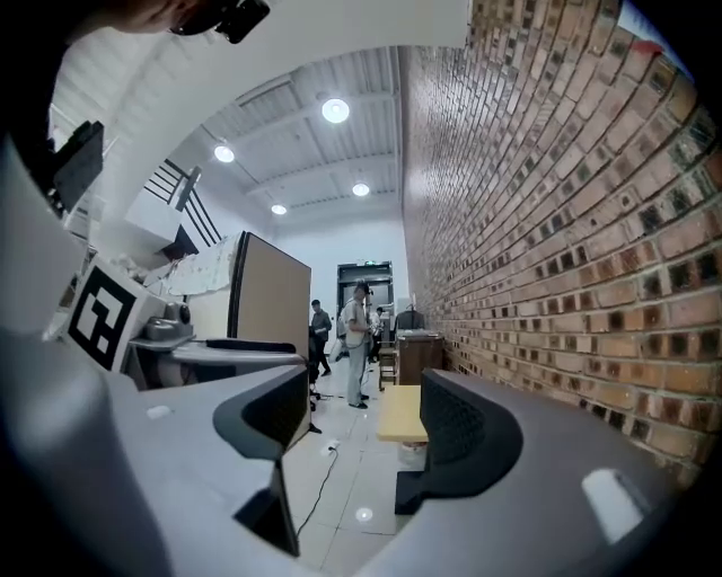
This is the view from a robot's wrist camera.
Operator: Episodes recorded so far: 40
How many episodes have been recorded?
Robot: 40 episodes have been recorded so far.
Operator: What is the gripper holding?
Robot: The gripper isn't holding anything.
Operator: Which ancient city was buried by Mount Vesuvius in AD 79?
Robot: Pompeii was buried by the eruption of Mount Vesuvius in AD 79.
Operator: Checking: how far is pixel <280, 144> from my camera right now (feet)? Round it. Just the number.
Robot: 12
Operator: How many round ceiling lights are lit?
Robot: There are four round ceiling lights lit.
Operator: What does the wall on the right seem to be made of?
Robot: It seems to be made of bricks.
